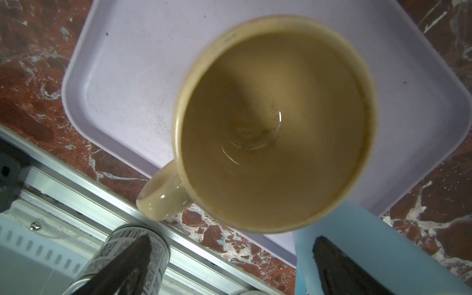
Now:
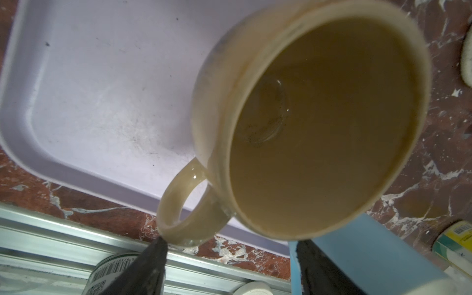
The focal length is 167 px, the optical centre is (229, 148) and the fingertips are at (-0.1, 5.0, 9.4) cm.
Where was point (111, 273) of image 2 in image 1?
[123, 237]
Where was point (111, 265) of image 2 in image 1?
[124, 231]
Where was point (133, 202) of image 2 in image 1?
[152, 175]
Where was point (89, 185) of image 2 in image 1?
[120, 153]
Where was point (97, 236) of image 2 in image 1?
[118, 202]
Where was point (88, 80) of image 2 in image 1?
[130, 63]
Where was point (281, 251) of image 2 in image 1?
[290, 261]
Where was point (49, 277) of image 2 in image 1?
[76, 232]
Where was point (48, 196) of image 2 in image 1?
[88, 158]
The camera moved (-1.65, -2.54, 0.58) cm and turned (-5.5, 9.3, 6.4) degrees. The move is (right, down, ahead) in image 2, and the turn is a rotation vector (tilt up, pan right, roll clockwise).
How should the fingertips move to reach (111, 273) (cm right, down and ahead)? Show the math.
Same point in image 1: (123, 237)
Lens distortion: small
Corrected for the turn = (123, 237) rotated by (5.5, -9.3, -6.4) degrees = (98, 240)
Shift in y = 240 - 273 = -33 px
Pixels from centre = 240 - 148 = 92 px
Depth = (focal length · move down - pixels from centre · move ahead) / shift = (167 · (-2.54) - 92 · 0.58) / (-33) = (-424.18 - 53.36) / (-33) = -477.54 / (-33) = 14.5 cm
Right of the camera ≈ -10.3 cm
Down from the camera ≈ 10.2 cm
From the fingertips = (right, down, depth) - fingertips = (-10.3, 10.2, 14.5) - (-0.1, 5.0, 9.4) = (-10.2, 5.2, 5.1) cm
If I closed now, would that point be between the fingertips? no
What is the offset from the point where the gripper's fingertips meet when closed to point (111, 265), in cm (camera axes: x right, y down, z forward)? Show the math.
Same point in image 1: (124, 231)
Lens distortion: small
Corrected for the turn = (124, 231) rotated by (5.5, -9.3, -6.4) degrees = (98, 234)
Shift in y = 234 - 265 = -31 px
Pixels from centre = 234 - 148 = 86 px
Depth = (focal length · move down - pixels from centre · move ahead) / shift = (167 · (-2.54) - 86 · 0.58) / (-31) = (-424.18 - 49.88) / (-31) = -474.06 / (-31) = 15.3 cm
Right of the camera ≈ -10.9 cm
Down from the camera ≈ 10.1 cm
From the fingertips = (right, down, depth) - fingertips = (-10.9, 10.1, 15.3) - (-0.1, 5.0, 9.4) = (-10.8, 5.1, 5.9) cm
If I closed now, would that point be between the fingertips? no
